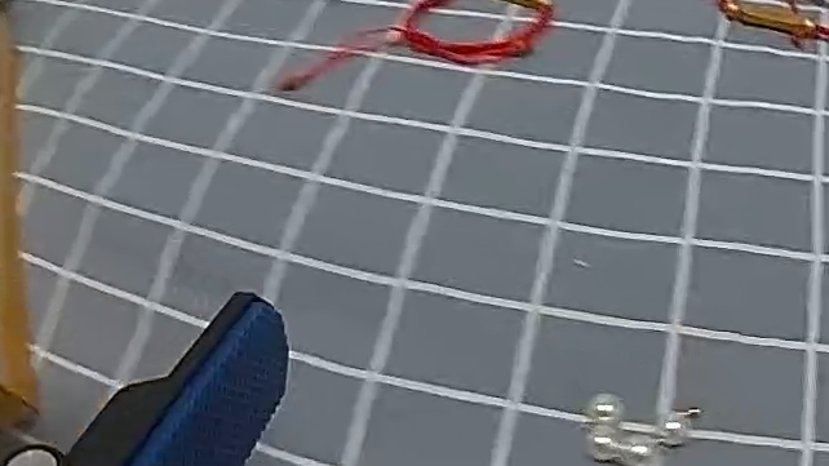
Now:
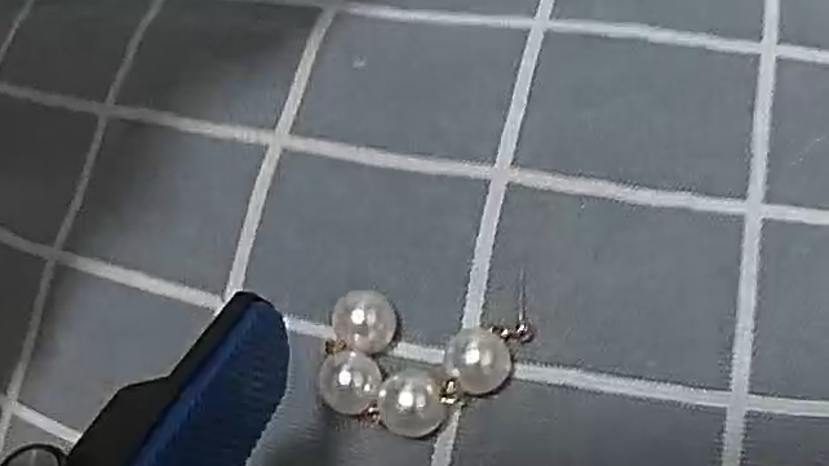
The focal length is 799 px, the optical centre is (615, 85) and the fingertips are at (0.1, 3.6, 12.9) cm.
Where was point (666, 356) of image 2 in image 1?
[774, 423]
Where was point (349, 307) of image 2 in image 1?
[597, 403]
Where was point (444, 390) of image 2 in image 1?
[656, 444]
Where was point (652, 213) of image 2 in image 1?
[759, 349]
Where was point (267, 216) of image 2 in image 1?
[536, 354]
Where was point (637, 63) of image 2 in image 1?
[745, 266]
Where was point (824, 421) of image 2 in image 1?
out of view
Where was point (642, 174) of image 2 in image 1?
[751, 328]
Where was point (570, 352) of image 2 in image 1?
[721, 423]
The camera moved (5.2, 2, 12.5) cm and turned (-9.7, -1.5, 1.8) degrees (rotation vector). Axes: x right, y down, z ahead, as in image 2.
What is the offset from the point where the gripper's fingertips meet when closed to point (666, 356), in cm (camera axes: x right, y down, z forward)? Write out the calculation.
In image 1: (774, 423)
Lens distortion: too large to triangulate
Depth ≈ 13.5 cm
Right of the camera ≈ 0.9 cm
Down from the camera ≈ 4.8 cm
Offset = (right, down, depth) − fingertips = (0.9, 4.8, 13.5) − (0.1, 3.6, 12.9) = (0.8, 1.2, 0.6) cm
Would the fingertips close on that exact spot? maybe
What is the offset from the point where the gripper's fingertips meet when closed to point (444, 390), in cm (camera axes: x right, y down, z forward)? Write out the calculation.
In image 1: (656, 444)
Lens distortion: significant, but it mostly cancels in the depth
Without the rotation = (656, 444) rotated by (9.7, 1.5, -1.8) degrees = (683, 290)
Disparity in x = 683 − 444 = 239 px
Pixels from centre = 683 − 615 = 68 px
Depth = (focal length × move right − pixels from centre × move ahead) / disparity = (799 × 5.2 − 68 × 12.5) / 239 = (4154.8 − 850) / 239 = 3304.8 / 239 = 13.8 cm
Right of the camera ≈ -3.2 cm
Down from the camera ≈ 5.7 cm
Offset = (right, down, depth) − fingertips = (-3.2, 5.7, 13.8) − (0.1, 3.6, 12.9) = (-3.3, 2.1, 0.9) cm
Would the fingertips close on that exact spot? no
